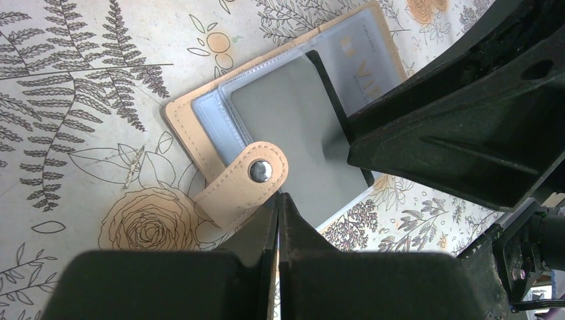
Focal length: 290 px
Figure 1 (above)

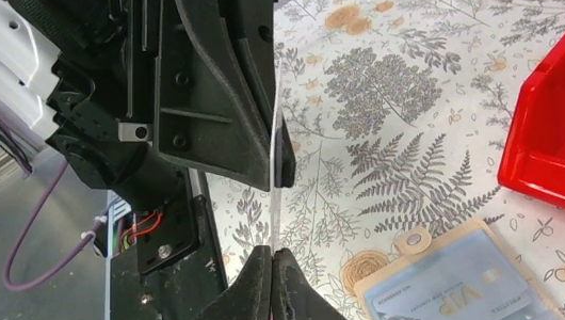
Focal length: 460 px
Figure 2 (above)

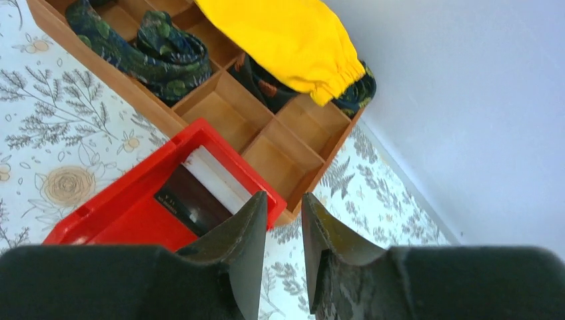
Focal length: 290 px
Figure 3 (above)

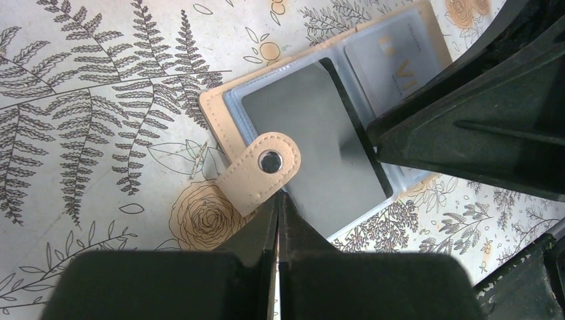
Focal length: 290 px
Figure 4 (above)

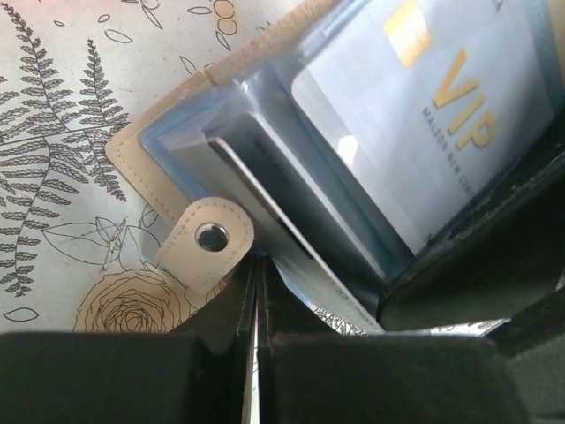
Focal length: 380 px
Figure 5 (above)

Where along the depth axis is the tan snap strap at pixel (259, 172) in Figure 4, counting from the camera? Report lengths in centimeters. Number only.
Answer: 12.5
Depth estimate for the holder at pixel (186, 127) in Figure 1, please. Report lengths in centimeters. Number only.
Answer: 13.2
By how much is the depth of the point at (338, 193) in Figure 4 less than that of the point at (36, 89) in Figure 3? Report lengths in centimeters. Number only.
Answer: 12.3
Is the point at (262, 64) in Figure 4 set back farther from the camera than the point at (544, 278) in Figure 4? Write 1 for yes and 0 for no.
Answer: 0
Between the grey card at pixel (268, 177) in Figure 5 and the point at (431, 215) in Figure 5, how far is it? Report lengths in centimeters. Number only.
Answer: 4.5
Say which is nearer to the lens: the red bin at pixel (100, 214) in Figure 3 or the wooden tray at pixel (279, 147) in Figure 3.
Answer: red bin
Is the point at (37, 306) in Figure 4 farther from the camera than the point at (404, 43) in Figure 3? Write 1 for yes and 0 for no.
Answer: 0
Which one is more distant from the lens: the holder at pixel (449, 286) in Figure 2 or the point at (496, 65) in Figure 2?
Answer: point at (496, 65) in Figure 2
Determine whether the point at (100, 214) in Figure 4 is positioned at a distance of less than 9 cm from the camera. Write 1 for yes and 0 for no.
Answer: 0
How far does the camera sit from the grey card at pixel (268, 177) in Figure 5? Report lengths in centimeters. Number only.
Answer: 9.0
